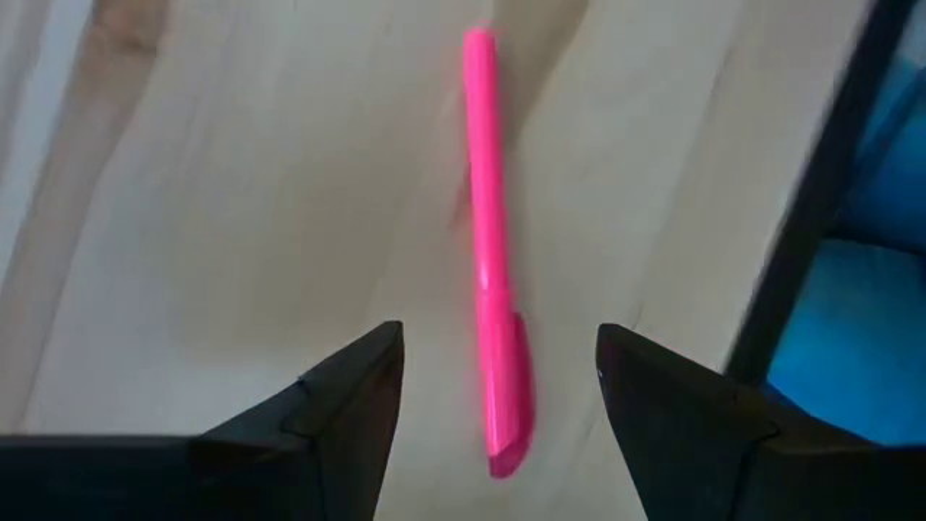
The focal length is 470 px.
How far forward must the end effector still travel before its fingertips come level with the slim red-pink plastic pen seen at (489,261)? 4 centimetres.
